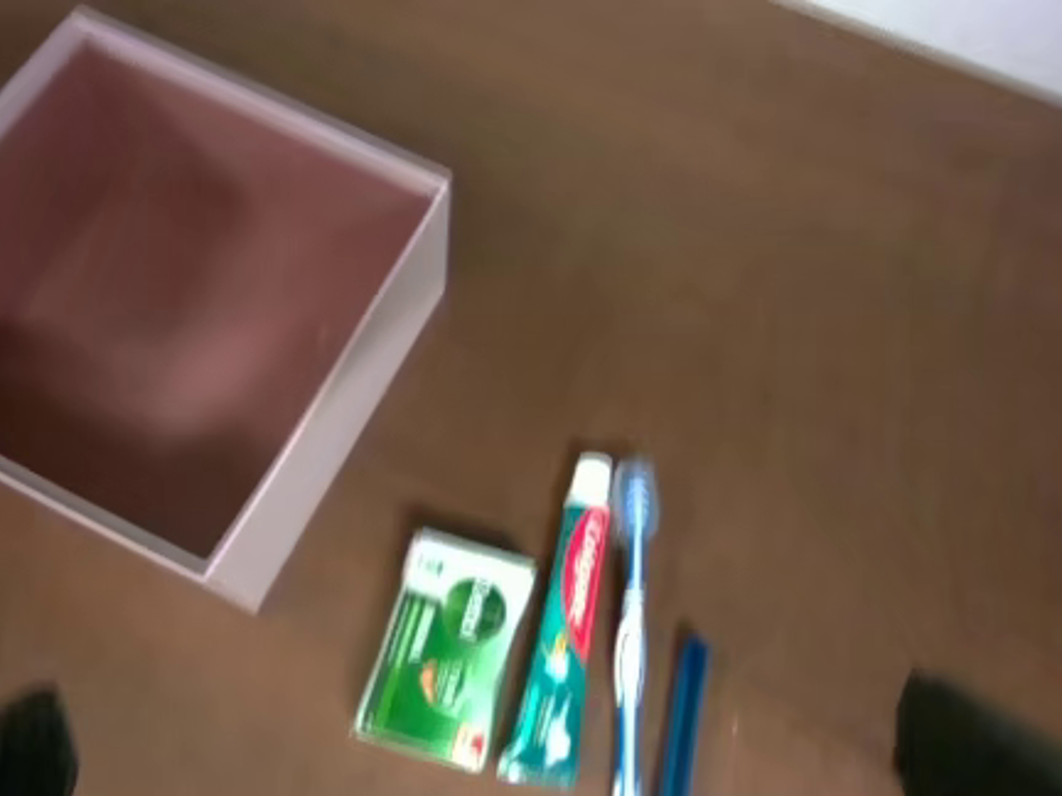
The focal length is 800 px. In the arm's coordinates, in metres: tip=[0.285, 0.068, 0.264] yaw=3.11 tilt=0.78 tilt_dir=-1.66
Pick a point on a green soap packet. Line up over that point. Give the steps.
Green soap packet: at (431, 691)
Going straight down, the gripper lands at: (423, 732)
Offset right in the image ~ 0.002 m
Offset up in the image ~ 0.016 m
Image right, in the arm's axes = (cos(yaw), sin(yaw)) = (cos(3.11), sin(3.11)) = (-1.000, 0.032)
Image up, in the arm's axes = (-sin(yaw), cos(yaw)) = (-0.032, -1.000)
Move = offset right * image right + offset up * image up = 0.002 * (-1.000, 0.032) + 0.016 * (-0.032, -1.000) = (-0.003, -0.016) m
Goal = tip + move = (0.285, 0.068) + (-0.003, -0.016) = (0.282, 0.052) m
Length of the move = sqrt((-0.003)**2 + (-0.016)**2) = 0.016 m
Lined up to begin with (within 0.02 m)? 0.016 < 0.02, so yes
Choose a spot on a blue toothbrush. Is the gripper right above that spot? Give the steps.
Blue toothbrush: at (635, 477)
Going straight down, the gripper lands at: (423, 732)
Offset right in the image ~ 0.097 m
Offset up in the image ~ 0.113 m
Image right, in the arm's axes = (cos(yaw), sin(yaw)) = (cos(3.11), sin(3.11)) = (-1.000, 0.032)
Image up, in the arm's axes = (-sin(yaw), cos(yaw)) = (-0.032, -1.000)
Move = offset right * image right + offset up * image up = 0.097 * (-1.000, 0.032) + 0.113 * (-0.032, -1.000) = (-0.101, -0.110) m
Goal = tip + move = (0.285, 0.068) + (-0.101, -0.110) = (0.184, -0.042) m
Length of the move = sqrt((-0.101)**2 + (-0.110)**2) = 0.149 m
Lined up (within 0.02 m)? 0.149 >= 0.02, so no
